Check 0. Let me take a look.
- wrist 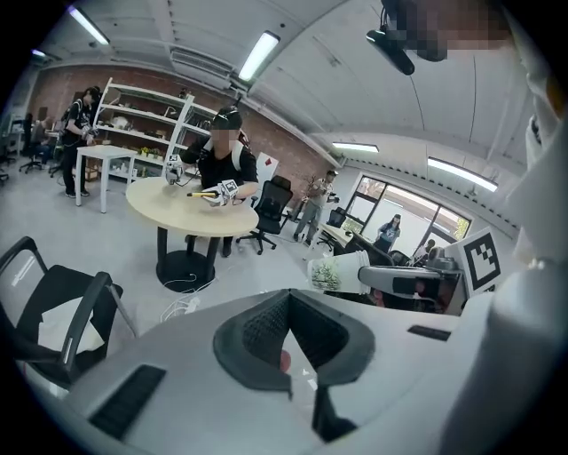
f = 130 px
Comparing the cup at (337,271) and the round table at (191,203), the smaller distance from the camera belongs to the cup.
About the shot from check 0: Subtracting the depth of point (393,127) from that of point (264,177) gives 1.5 metres.
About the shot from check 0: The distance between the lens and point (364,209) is 4.2 metres.
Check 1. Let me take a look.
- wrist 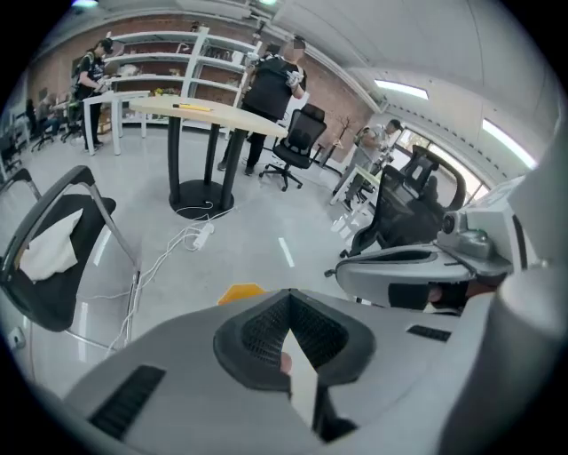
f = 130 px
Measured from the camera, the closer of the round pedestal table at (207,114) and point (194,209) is the round pedestal table at (207,114).
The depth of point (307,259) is 1.1 metres.
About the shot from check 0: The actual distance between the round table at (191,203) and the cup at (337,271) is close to 0.9 metres.
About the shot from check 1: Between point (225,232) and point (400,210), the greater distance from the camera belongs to point (225,232).
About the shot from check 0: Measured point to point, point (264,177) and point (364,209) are 3.4 metres apart.
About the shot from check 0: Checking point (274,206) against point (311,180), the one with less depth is point (274,206).
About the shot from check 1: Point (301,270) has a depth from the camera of 1.0 metres.
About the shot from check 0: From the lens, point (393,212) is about 3.5 metres away.
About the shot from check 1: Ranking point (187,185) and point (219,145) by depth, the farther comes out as point (219,145).
